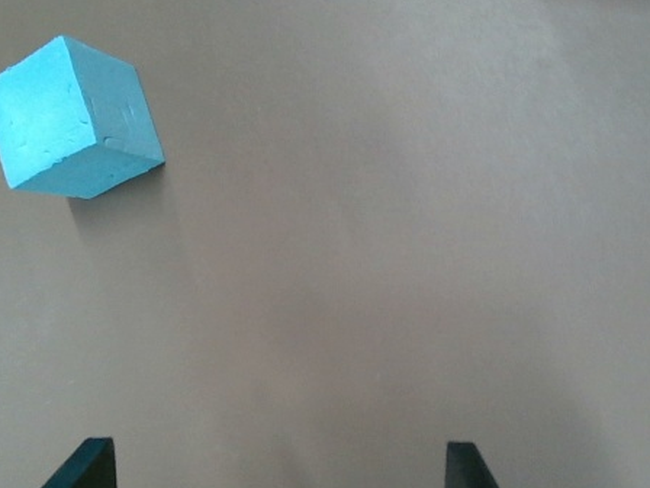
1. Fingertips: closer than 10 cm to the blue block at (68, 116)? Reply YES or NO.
NO
